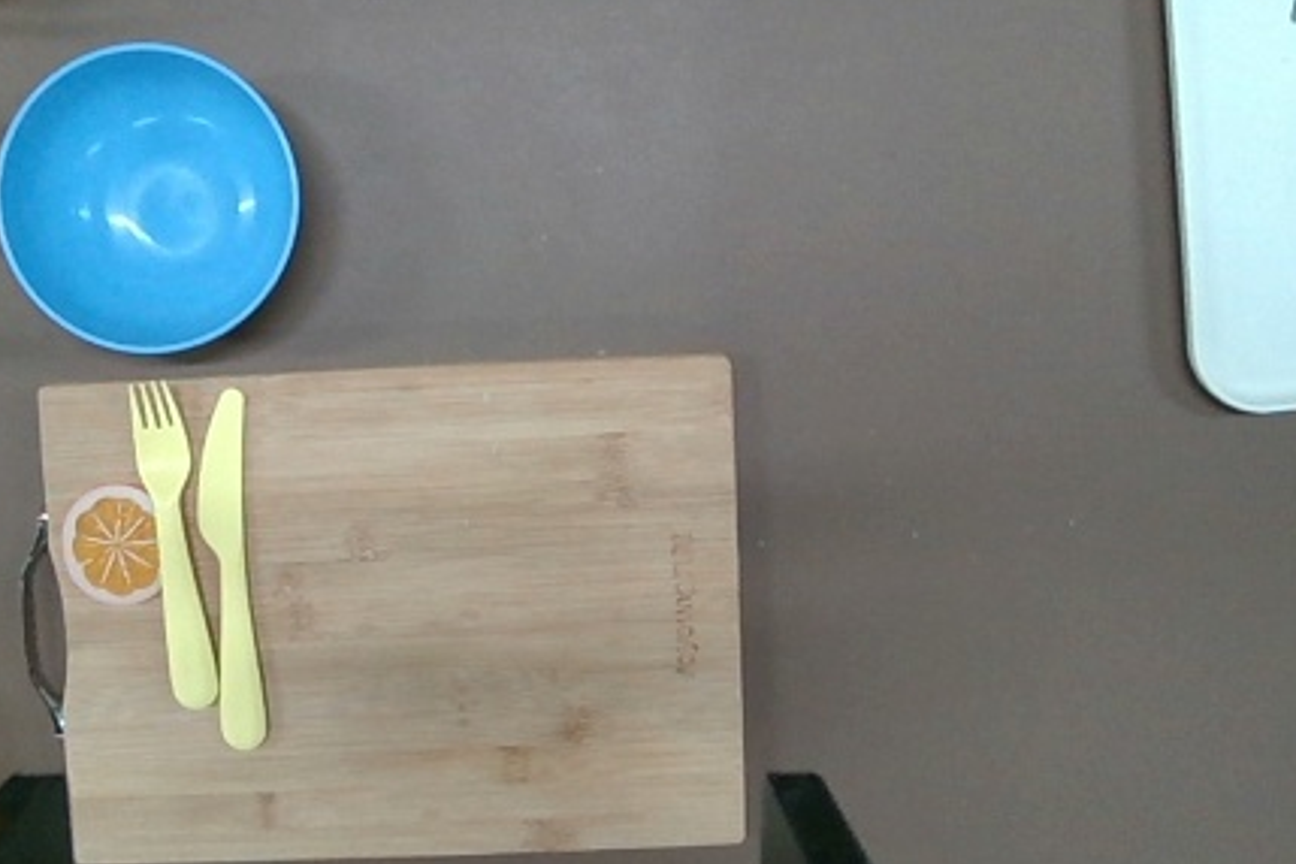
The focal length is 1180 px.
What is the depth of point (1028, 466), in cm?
56.0
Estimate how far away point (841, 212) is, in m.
0.56
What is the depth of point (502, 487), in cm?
55.3
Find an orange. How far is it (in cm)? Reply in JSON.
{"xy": [110, 548], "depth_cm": 55.7}
